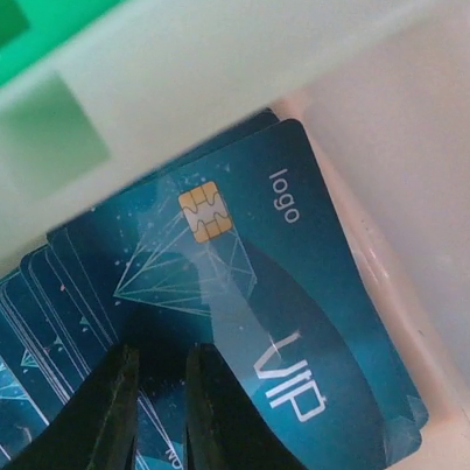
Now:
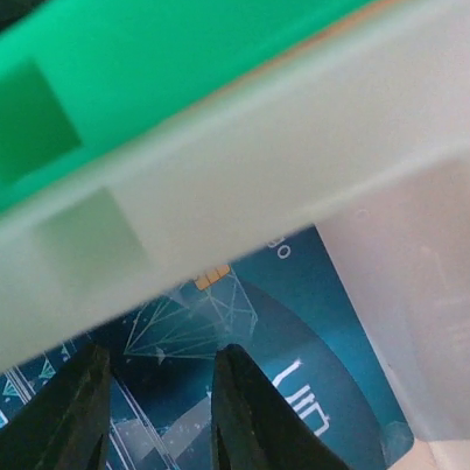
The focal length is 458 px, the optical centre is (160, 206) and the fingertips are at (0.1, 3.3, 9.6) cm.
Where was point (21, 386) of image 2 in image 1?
[41, 356]
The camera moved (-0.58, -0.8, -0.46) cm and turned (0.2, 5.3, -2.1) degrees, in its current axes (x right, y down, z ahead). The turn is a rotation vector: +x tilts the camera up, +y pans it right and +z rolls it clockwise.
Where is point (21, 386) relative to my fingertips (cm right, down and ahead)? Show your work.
In image 1: (41, 356)
Lens distortion: small
Corrected for the turn = (41, 356) rotated by (-0.2, -5.3, 2.1) degrees = (-11, 357)
Disparity in x = -11 - 21 = -32 px
Pixels from centre = -11 - 160 = -171 px
Depth = (focal length * move right - pixels from centre * move ahead) / disparity = (458 * (-0.58) - (-171) * (-0.46)) / (-32) = (-265.64 - 78.66) / (-32) = -344.3 / (-32) = 10.8 cm
Right of the camera = (x - centre x) * depth / focal length = (21 - 160) * 10.8 / 458 = -3.3 cm
Down from the camera = (y - centre y) * depth / focal length = (386 - 206) * 10.8 / 458 = 4.2 cm
Offset = (right, down, depth) - fingertips = (-3.3, 4.2, 10.8) - (0.1, 3.3, 9.6) = (-3.4, 0.9, 1.2) cm
Between the fingers? maybe
